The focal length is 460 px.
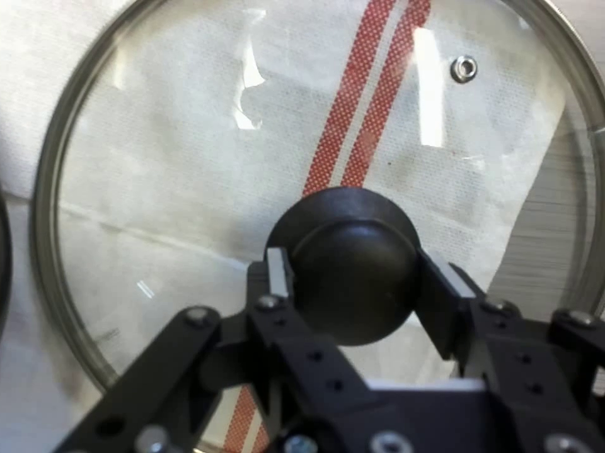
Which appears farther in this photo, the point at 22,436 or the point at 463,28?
the point at 22,436

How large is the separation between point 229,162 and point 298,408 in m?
0.13

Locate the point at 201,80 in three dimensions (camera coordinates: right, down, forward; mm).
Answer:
(-42, -61, 190)

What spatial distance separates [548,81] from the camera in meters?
0.20

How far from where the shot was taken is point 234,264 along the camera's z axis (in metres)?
0.21

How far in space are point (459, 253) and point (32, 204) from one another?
0.19 metres

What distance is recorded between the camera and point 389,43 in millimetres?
194

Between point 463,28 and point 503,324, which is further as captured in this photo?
point 463,28

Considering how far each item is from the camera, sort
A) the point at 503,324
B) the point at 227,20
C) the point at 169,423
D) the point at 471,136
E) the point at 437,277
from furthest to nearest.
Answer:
1. the point at 471,136
2. the point at 227,20
3. the point at 437,277
4. the point at 503,324
5. the point at 169,423

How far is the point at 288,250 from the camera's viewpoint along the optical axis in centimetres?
16.2

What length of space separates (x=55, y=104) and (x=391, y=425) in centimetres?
18.3

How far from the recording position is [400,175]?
0.21m

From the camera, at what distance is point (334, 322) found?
15.8 cm

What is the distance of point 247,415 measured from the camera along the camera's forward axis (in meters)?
0.23

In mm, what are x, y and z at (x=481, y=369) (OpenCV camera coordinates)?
(40, 33, 108)

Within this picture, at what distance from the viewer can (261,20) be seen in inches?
7.34

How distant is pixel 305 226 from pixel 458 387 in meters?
0.08

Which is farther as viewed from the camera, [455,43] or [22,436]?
[22,436]

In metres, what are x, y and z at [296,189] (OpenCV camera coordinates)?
(-0.003, -0.017, 0.205)

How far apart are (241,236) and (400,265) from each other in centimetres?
8.0

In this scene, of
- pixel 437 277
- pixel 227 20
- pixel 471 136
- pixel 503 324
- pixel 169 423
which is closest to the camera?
pixel 169 423

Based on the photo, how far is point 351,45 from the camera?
193 mm
